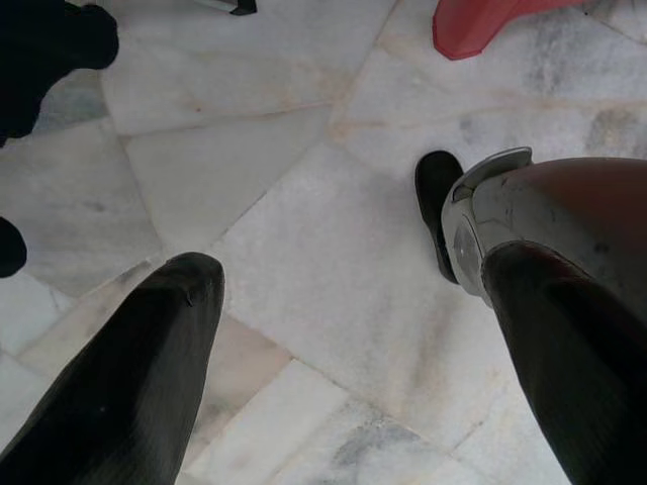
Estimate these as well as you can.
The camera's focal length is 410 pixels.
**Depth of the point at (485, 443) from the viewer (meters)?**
About 0.649 meters.

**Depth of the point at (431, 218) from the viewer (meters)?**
About 0.588 meters.

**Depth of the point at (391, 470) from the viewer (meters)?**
About 0.673 meters.

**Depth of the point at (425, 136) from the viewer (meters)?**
About 0.589 meters.

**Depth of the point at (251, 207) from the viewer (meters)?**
About 0.632 meters.

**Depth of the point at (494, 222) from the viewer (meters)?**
About 0.232 meters.

